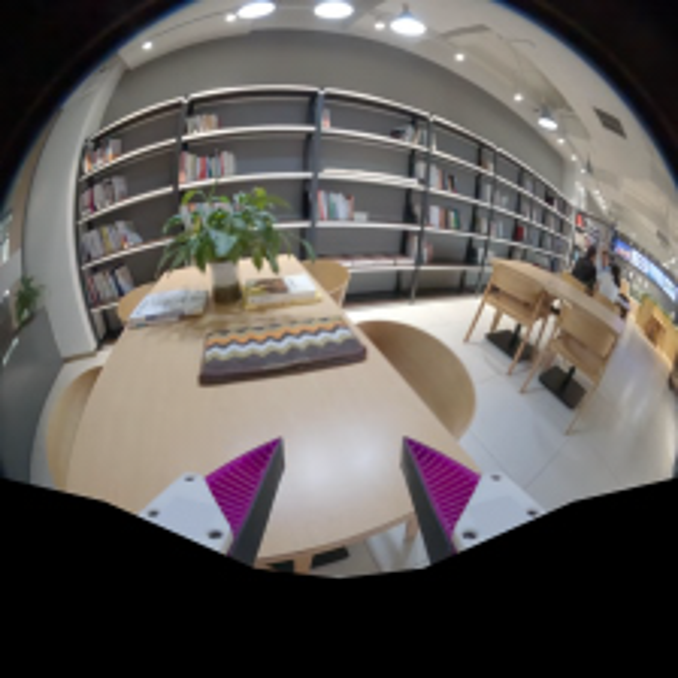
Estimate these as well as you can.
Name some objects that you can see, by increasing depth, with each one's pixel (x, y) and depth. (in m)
- striped zigzag cushion: [270, 346], 0.569 m
- wooden chair: [440, 379], 0.613 m
- book: [286, 289], 0.789 m
- wooden chair: [125, 307], 0.830 m
- wooden chair: [331, 276], 1.263 m
- wooden chair: [513, 295], 1.630 m
- bookshelf: [416, 204], 2.349 m

